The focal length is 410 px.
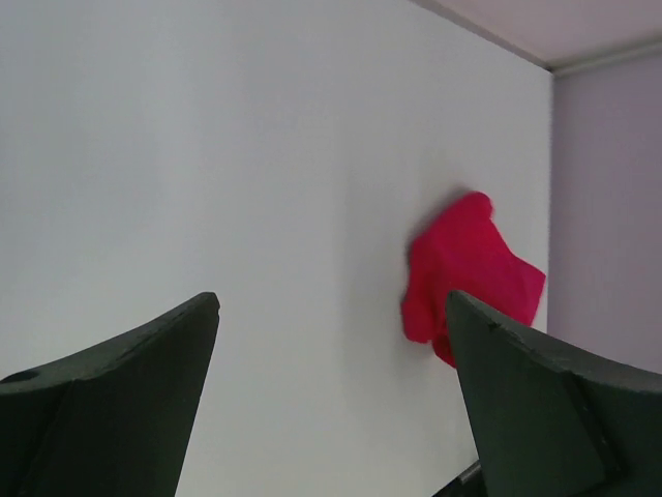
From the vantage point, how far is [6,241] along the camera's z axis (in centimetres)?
27.1

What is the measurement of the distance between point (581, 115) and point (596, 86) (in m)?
0.057

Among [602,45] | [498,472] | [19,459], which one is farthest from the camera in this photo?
[602,45]

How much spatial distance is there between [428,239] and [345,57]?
24.2 cm

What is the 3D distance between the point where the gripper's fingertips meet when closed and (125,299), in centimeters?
23.6

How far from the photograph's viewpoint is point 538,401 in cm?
8.2

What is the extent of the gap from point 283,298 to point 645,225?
725 millimetres

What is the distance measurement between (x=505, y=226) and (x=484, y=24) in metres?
0.332

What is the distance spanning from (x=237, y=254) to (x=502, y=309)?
32.8 centimetres

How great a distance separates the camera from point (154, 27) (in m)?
0.327

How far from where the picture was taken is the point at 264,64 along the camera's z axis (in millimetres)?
393

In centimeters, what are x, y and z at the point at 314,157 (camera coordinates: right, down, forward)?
(-2.1, -10.1, 43.5)

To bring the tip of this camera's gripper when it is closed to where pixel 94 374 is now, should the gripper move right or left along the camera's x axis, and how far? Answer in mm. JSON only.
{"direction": "left", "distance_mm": 44}

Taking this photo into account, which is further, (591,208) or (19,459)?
(591,208)

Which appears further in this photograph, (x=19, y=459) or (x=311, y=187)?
(x=311, y=187)

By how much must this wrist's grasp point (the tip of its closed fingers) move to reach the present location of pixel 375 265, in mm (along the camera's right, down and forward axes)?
(53, -1, 351)

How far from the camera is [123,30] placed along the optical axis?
313mm

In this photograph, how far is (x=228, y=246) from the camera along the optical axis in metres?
0.373

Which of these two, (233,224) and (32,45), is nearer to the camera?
(32,45)

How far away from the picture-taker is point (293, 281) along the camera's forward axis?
42.0 cm

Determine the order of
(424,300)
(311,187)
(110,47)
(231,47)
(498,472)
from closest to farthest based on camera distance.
1. (498,472)
2. (110,47)
3. (231,47)
4. (311,187)
5. (424,300)

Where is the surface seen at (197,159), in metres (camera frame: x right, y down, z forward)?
(-0.121, -0.080, 0.353)

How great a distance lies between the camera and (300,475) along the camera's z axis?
17.21 inches

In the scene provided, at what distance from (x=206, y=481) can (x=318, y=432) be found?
0.428ft

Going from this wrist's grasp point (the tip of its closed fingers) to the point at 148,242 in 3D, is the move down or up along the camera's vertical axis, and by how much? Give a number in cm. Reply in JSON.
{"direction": "up", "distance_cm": 2.5}

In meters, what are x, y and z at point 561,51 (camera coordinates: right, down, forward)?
(0.437, -0.386, 0.771)

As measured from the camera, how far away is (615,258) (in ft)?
2.593
